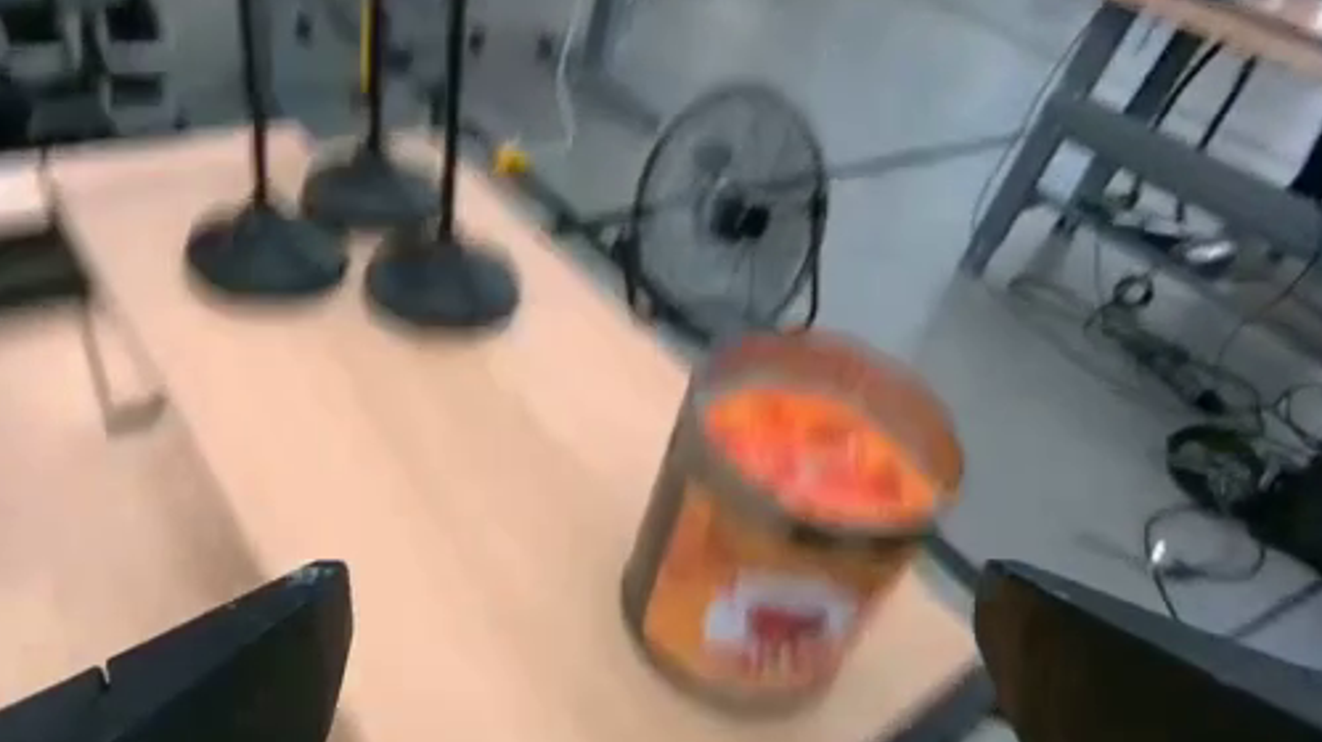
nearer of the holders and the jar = jar
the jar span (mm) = 114
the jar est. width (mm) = 67
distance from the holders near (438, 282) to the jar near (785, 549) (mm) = 215
